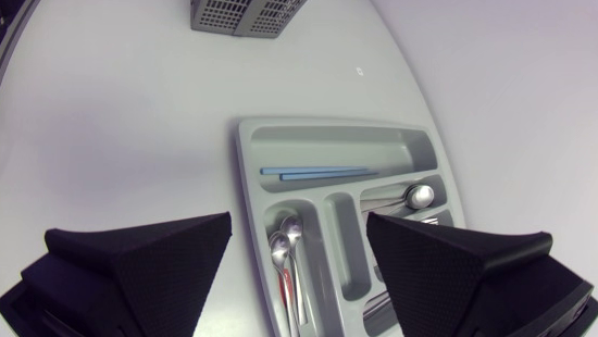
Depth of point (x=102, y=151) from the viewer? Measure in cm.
Depth: 18.7 centimetres.
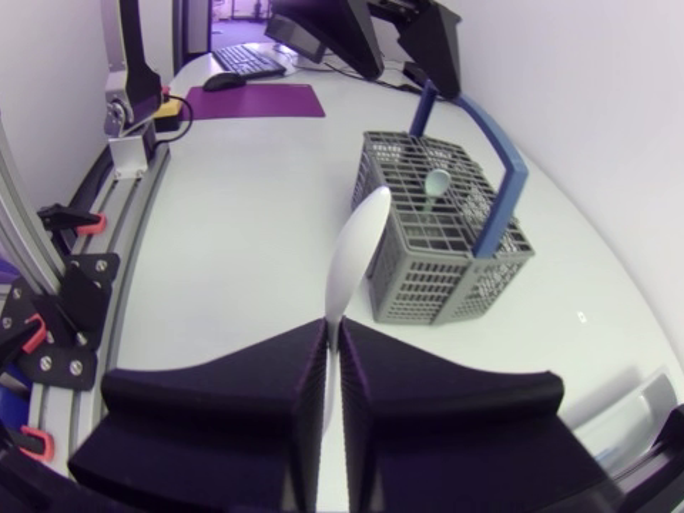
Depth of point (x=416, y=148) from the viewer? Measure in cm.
Depth: 38.7 centimetres.
